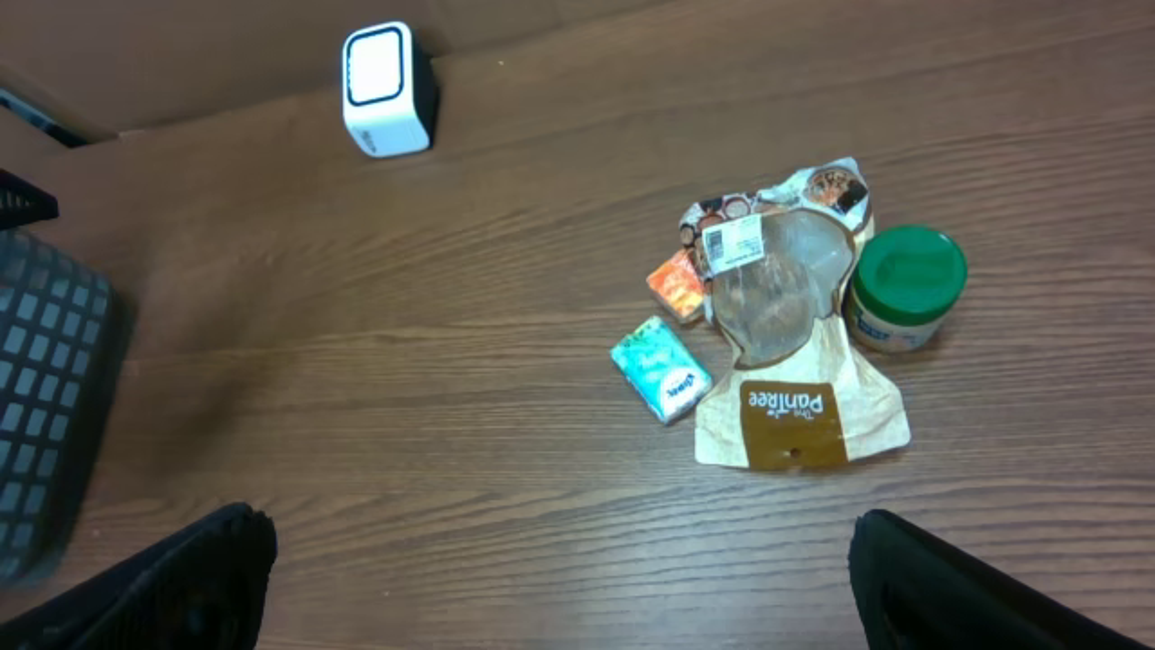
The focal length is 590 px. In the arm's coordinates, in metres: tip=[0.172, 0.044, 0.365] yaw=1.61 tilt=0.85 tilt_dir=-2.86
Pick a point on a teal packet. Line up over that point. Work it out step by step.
Teal packet: pixel (659, 367)
Going straight down, the gripper lands at: (710, 556)
Offset right in the image ~ -0.028 m
Offset up in the image ~ 0.140 m
Image right, in the arm's axes = (cos(yaw), sin(yaw)) = (cos(1.61), sin(1.61)) = (-0.039, 0.999)
Image up, in the arm's axes = (-sin(yaw), cos(yaw)) = (-0.999, -0.039)
Move = offset right * image right + offset up * image up = -0.028 * (-0.039, 0.999) + 0.140 * (-0.999, -0.039) = (-0.139, -0.033) m
Goal = tip + move = (0.172, 0.044) + (-0.139, -0.033) = (0.033, 0.011) m
Distance to move = sqrt((-0.139)**2 + (-0.033)**2) = 0.143 m
Lined up before moving (within 0.02 m)? 0.143 >= 0.02, so no
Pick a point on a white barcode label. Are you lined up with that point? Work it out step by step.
White barcode label: pixel (731, 241)
Going straight down, the gripper lands at: (710, 556)
Offset right in the image ~ 0.038 m
Offset up in the image ~ 0.224 m
Image right, in the arm's axes = (cos(yaw), sin(yaw)) = (cos(1.61), sin(1.61)) = (-0.039, 0.999)
Image up, in the arm's axes = (-sin(yaw), cos(yaw)) = (-0.999, -0.039)
Move = offset right * image right + offset up * image up = 0.038 * (-0.039, 0.999) + 0.224 * (-0.999, -0.039) = (-0.225, 0.029) m
Goal = tip + move = (0.172, 0.044) + (-0.225, 0.029) = (-0.053, 0.073) m
Distance to move = sqrt((-0.225)**2 + 0.029**2) = 0.227 m
Lined up (within 0.02 m)? 0.227 >= 0.02, so no
